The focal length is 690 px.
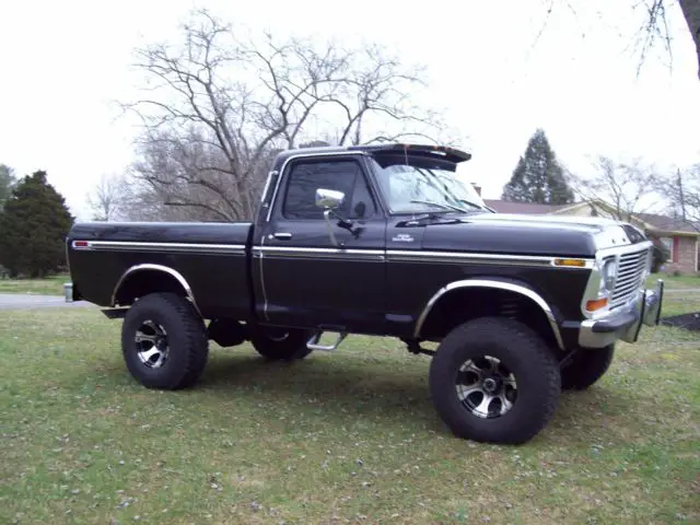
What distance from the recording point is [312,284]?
548 centimetres

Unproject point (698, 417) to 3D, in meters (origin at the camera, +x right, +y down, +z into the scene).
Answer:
(2.78, 1.23, 5.46)

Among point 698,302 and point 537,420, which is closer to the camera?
point 537,420

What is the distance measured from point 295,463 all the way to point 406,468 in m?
0.73

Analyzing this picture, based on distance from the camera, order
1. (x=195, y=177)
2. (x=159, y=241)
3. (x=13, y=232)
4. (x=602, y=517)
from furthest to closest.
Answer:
1. (x=13, y=232)
2. (x=195, y=177)
3. (x=159, y=241)
4. (x=602, y=517)

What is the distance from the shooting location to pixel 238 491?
4.09m

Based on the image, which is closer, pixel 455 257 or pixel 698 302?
pixel 455 257

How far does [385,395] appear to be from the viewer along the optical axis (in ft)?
20.3

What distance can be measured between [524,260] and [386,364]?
319 cm

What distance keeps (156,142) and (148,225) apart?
22309 millimetres

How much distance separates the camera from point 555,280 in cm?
446

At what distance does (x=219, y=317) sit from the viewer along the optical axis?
242 inches

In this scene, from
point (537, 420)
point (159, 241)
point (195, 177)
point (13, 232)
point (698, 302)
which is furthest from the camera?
point (13, 232)

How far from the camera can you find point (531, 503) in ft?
12.9

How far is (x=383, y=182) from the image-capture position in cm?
540

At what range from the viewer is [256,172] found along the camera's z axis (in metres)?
28.4

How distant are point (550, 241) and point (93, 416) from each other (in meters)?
3.71

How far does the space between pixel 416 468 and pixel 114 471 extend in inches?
75.5

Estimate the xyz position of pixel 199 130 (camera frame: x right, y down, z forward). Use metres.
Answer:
(-6.41, -5.62, 29.22)

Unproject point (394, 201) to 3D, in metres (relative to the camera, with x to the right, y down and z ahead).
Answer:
(0.35, -0.47, 5.34)

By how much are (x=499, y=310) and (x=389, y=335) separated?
849 millimetres

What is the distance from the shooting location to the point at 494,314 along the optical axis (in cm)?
520

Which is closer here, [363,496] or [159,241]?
[363,496]
